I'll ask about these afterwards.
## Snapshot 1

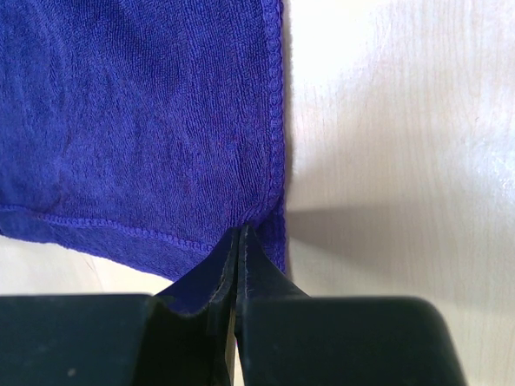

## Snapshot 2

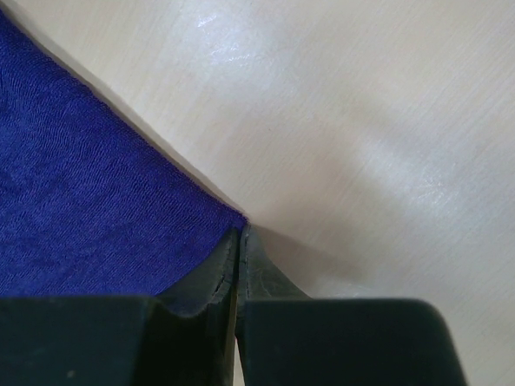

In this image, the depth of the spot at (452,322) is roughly fifteen centimetres.
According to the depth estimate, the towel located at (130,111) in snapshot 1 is seventeen centimetres from the camera.
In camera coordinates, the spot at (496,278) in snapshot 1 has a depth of twelve centimetres.
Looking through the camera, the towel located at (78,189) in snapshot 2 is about sixteen centimetres away.
